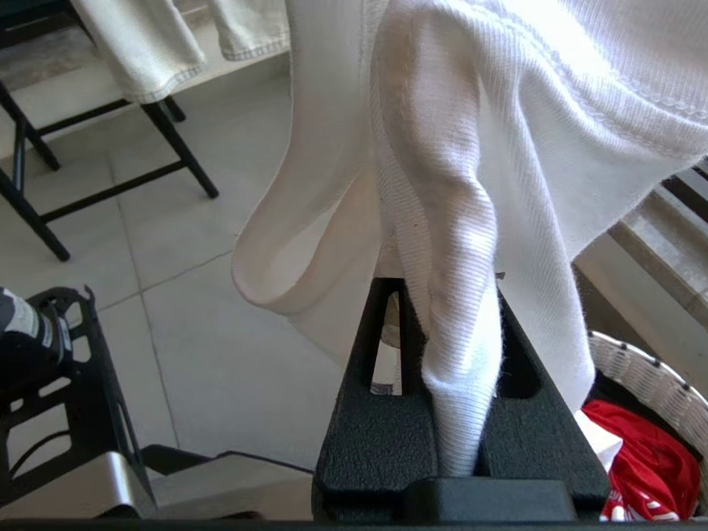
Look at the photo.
Q1. The surface at (29,383) is it farther from camera than the surface at (64,490)? Write 1 for yes and 0 for no.
A1. 1

Q2. The laundry basket at pixel (683,414) is it farther from camera than the surface at (647,251)? Write 1 for yes and 0 for no.
A2. 0

Q3. The surface at (219,363) is it farther from camera than the surface at (65,162)? Write 1 for yes and 0 for no.
A3. 0

Q4. The red garment at pixel (645,450) is it farther from camera than the surface at (109,299)? Write 1 for yes and 0 for no.
A4. 0

Q5. If you stretched a string from the red garment at pixel (645,450) straight to the surface at (64,490), how long would it be (centimetres)?
A5. 57.5

